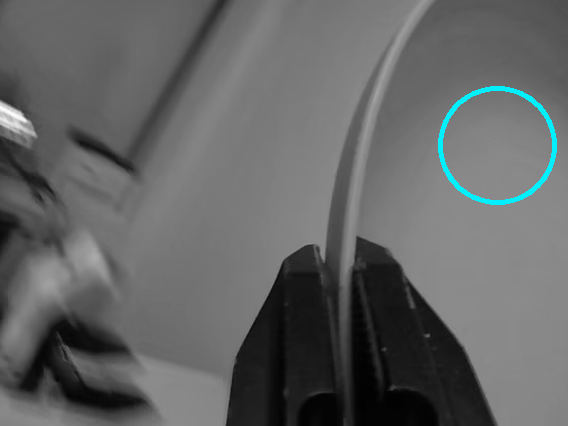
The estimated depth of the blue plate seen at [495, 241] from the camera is 13.9 cm.
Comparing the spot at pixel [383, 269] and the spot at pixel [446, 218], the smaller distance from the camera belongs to the spot at pixel [383, 269].
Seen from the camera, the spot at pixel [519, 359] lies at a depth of 14.1 cm.
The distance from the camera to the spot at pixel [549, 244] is 15.5 cm.
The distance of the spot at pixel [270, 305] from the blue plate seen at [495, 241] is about 9.6 cm.
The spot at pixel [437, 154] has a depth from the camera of 12.8 cm.
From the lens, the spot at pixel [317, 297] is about 7.0 cm away.
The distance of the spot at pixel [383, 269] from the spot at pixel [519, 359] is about 9.8 cm.
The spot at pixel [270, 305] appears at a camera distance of 7.3 cm.
